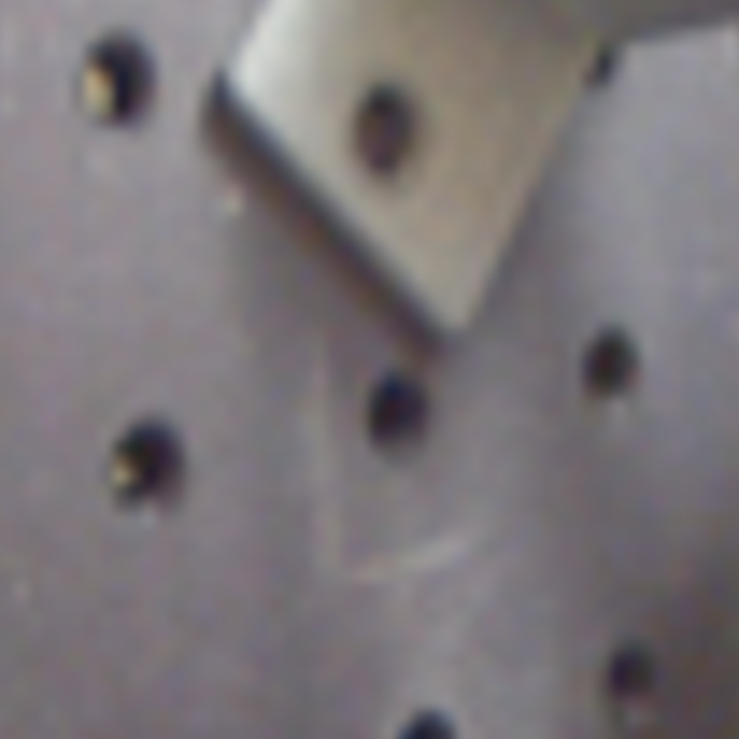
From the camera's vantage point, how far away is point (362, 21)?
0.421 ft

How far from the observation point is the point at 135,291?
0.124 meters

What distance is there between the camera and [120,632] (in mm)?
124

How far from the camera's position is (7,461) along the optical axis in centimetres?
11.9

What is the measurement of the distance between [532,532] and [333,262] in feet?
0.094

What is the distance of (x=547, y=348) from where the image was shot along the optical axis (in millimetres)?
143

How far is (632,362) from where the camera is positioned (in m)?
0.150

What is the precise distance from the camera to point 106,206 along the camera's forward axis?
122 millimetres

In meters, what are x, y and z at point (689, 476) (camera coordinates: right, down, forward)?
(0.033, 0.008, 0.152)

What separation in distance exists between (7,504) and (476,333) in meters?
0.045

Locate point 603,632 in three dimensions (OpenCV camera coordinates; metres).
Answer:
(0.023, 0.020, 0.147)

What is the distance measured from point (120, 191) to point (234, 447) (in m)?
0.019

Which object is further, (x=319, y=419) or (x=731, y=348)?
(x=731, y=348)

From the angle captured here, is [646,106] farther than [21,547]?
Yes

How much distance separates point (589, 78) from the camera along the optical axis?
0.484 feet

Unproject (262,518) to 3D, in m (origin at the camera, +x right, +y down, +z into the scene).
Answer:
(-0.009, 0.010, 0.130)

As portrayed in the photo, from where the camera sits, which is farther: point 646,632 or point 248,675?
point 646,632

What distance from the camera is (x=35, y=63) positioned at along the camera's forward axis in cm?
11.9

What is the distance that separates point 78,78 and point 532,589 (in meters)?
0.057
